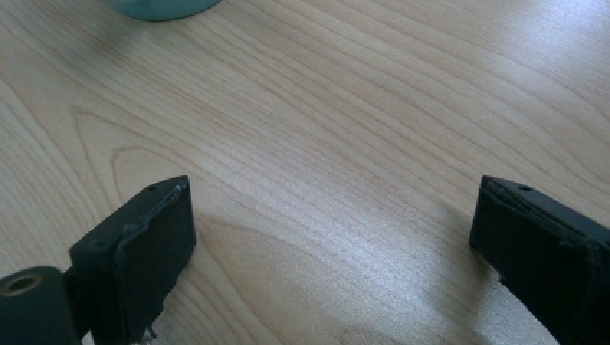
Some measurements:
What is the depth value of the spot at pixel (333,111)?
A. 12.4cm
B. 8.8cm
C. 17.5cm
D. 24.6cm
A
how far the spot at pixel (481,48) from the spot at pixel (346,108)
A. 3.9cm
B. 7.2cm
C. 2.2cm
B
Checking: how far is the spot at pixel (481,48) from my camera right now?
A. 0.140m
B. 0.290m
A
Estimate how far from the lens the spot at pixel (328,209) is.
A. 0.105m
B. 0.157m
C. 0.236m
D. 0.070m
A
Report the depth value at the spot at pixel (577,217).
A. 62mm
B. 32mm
A
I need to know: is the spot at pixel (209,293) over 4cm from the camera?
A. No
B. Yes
B
